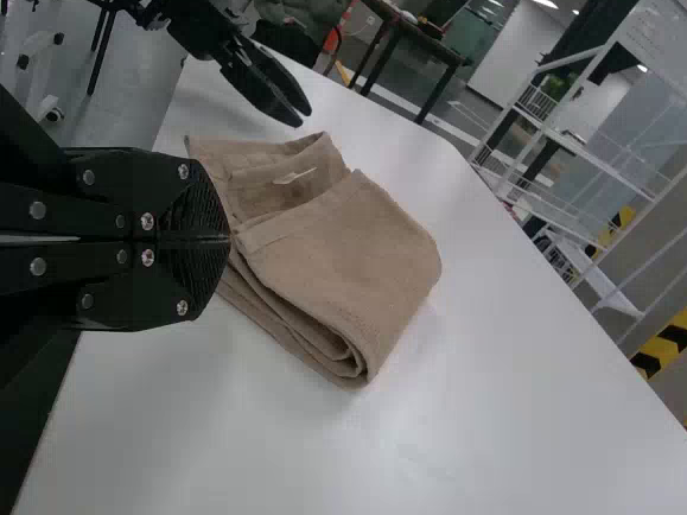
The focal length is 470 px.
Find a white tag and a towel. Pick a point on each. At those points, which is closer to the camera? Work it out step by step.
White tag: pixel (291, 177), depth ≈ 38.2 cm
Towel: pixel (334, 268), depth ≈ 34.4 cm
Compare the depths: 34.4 < 38.2
Answer: towel
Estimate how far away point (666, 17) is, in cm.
142.8
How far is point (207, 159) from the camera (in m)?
0.345
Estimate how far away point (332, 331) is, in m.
0.310
